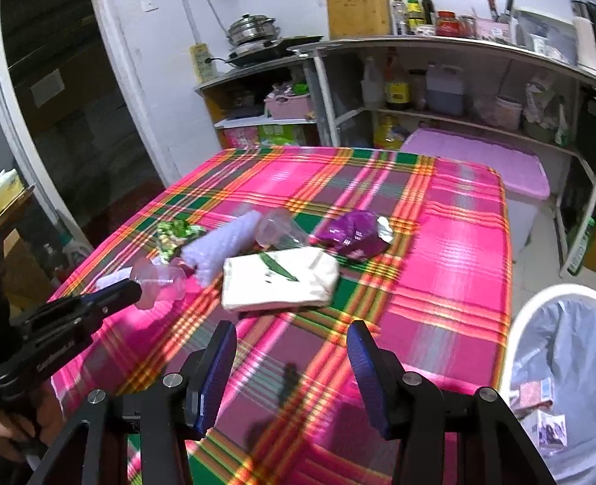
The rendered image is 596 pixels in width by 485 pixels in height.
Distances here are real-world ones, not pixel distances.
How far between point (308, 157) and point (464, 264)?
32.8cm

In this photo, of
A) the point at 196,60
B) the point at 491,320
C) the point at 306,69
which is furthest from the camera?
the point at 196,60

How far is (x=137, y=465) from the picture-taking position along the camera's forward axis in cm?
12.5

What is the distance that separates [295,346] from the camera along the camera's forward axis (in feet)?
0.64

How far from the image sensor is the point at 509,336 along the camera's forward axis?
17.0cm

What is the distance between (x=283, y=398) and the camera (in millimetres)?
163

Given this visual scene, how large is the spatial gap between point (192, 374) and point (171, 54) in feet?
4.94

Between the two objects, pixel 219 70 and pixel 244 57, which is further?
pixel 219 70

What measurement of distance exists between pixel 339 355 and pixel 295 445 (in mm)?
72

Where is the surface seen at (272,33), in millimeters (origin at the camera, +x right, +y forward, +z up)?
(-133, 1183, 1187)

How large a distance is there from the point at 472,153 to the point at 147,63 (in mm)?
1464

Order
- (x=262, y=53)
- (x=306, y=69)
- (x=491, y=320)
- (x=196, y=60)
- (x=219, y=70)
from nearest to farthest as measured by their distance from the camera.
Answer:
(x=491, y=320), (x=306, y=69), (x=262, y=53), (x=196, y=60), (x=219, y=70)

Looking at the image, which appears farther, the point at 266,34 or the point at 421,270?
the point at 266,34

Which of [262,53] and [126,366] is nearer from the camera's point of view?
[126,366]

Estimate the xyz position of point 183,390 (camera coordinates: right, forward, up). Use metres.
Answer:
(-0.035, 0.069, -0.045)

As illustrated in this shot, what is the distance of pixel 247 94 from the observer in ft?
4.03

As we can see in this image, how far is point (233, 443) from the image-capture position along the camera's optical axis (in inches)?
5.52

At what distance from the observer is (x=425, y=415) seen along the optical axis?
0.06 metres

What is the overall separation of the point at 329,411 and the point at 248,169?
0.43 meters

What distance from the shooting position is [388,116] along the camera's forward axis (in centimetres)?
112.3

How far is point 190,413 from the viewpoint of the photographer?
62 mm

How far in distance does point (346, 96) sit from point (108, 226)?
1.96m

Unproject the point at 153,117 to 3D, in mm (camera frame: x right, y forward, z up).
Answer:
(-721, 1114, 643)
